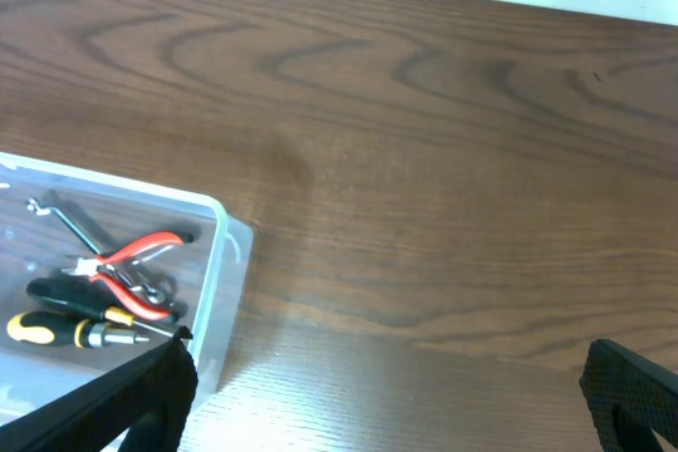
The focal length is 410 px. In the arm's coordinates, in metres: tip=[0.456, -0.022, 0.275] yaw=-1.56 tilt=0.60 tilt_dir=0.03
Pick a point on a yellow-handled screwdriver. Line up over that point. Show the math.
Yellow-handled screwdriver: pixel (39, 327)
Going straight down, the gripper lands at: (391, 314)
Error right in the image: about -0.310 m
Error up in the image: about -0.014 m
Image right, in the arm's axes = (cos(yaw), sin(yaw)) = (cos(-1.56), sin(-1.56)) = (0.011, -1.000)
Image up, in the arm's axes = (-sin(yaw), cos(yaw)) = (1.000, 0.011)
Move = error right * image right + error up * image up = -0.310 * (0.011, -1.000) + (-0.014) * (1.000, 0.011) = (-0.017, 0.310) m
New position = tip + move = (0.456, -0.022) + (-0.017, 0.310) = (0.439, 0.288) m
Distance to move = sqrt((-0.017)^2 + 0.310^2) = 0.310 m
Already lined up (within 0.02 m)? 0.310 >= 0.02, so no
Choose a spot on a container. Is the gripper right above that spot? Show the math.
Container: pixel (122, 207)
Going straight down, the gripper lands at: (391, 314)
Error right in the image: about -0.264 m
Error up in the image: about 0.099 m
Image right, in the arm's axes = (cos(yaw), sin(yaw)) = (cos(-1.56), sin(-1.56)) = (0.011, -1.000)
Image up, in the arm's axes = (-sin(yaw), cos(yaw)) = (1.000, 0.011)
Move = error right * image right + error up * image up = -0.264 * (0.011, -1.000) + 0.099 * (1.000, 0.011) = (0.096, 0.265) m
New position = tip + move = (0.456, -0.022) + (0.096, 0.265) = (0.552, 0.243) m
Distance to move = sqrt(0.096^2 + 0.265^2) = 0.282 m
Lined up (within 0.02 m)? 0.282 >= 0.02, so no
